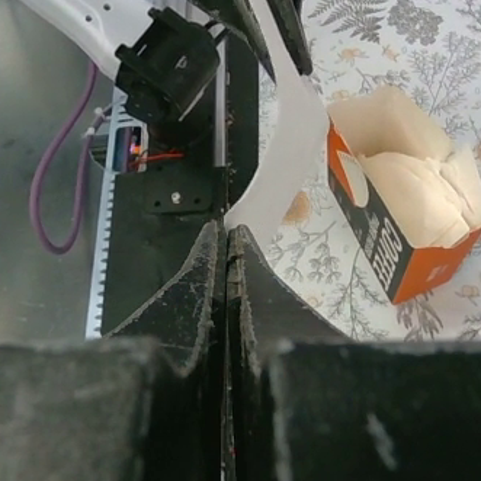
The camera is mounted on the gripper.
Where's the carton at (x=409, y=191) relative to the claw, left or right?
right

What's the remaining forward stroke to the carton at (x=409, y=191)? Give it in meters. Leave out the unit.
0.18

